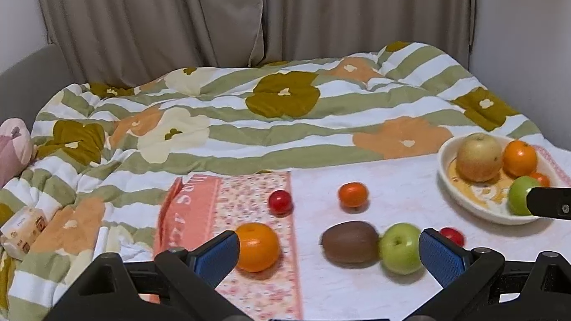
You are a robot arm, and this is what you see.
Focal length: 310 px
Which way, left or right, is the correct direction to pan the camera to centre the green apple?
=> right
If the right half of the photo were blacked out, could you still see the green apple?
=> no
